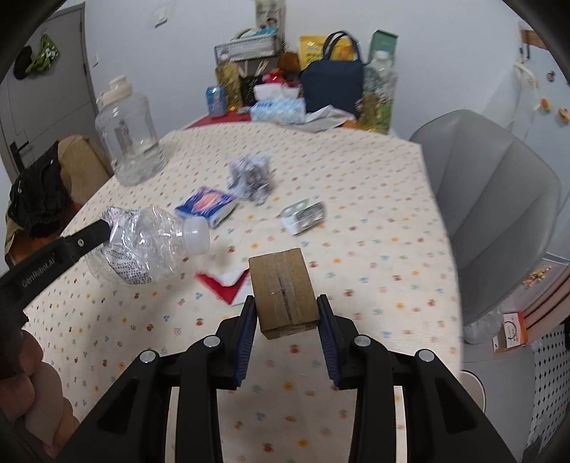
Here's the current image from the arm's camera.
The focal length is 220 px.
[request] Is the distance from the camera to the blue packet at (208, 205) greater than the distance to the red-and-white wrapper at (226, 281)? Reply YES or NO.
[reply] YES
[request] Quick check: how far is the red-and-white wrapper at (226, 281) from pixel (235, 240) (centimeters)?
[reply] 5.4 centimeters
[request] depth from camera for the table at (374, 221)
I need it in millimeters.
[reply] 260 millimeters
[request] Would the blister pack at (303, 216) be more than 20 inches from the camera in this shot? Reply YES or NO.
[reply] NO
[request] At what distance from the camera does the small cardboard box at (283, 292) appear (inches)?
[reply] 4.5 inches
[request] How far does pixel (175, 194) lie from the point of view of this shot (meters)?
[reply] 0.319 meters
